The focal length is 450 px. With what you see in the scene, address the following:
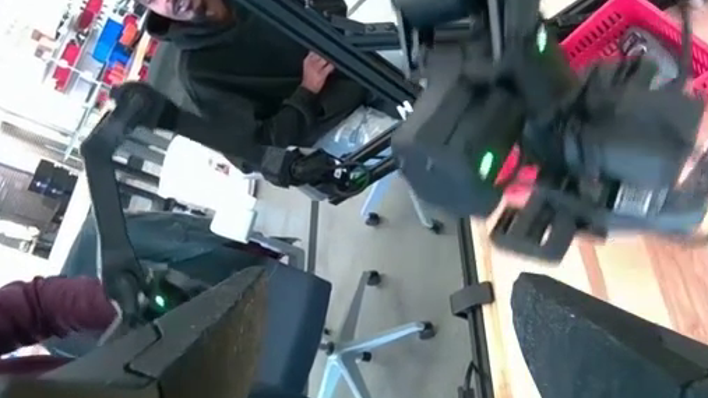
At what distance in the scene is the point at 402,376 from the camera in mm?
1607

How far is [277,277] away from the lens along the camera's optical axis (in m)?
1.513

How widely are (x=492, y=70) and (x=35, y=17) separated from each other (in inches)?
200.03

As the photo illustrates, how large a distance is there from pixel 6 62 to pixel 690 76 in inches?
193.10

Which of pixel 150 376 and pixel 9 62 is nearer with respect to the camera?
pixel 150 376

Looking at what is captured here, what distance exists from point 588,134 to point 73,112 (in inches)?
190.50

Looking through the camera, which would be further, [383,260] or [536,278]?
[383,260]

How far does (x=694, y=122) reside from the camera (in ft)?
0.884

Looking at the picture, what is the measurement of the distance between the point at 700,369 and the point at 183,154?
10.037ft

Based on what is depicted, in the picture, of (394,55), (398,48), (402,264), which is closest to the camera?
(398,48)

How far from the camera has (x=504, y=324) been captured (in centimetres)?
51.0

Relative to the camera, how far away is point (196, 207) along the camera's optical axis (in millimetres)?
2837

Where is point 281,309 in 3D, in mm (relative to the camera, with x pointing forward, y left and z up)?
(1430, 231, -351)

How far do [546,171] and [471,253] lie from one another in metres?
0.271

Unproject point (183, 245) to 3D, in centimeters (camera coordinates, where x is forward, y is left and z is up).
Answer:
(145.9, 55.4, -15.0)

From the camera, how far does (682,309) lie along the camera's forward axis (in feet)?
1.280

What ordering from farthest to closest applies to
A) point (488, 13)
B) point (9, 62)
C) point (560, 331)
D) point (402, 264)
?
point (9, 62), point (402, 264), point (488, 13), point (560, 331)

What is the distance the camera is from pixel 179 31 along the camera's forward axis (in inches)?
42.84

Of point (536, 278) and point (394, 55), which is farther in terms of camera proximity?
point (394, 55)

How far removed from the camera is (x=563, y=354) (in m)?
0.084

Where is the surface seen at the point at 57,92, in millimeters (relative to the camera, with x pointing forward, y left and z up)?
(4110, 2726, 977)

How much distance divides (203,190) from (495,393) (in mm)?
2650

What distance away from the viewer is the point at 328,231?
2.326m
